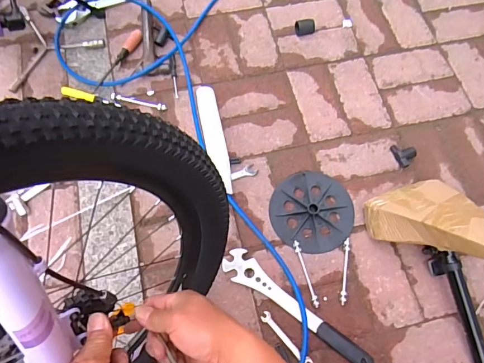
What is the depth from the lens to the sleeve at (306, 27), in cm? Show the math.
Edge pixels: (294, 27), (315, 27)
Real size across the line of sight ≈ 5.2 cm
Size in pixels = 315 − 294 = 21 px
Focal length ≈ 400 px
Distance = focal length × real size / size in pixels = 400 × 5.2 / 21 = 99.0 cm
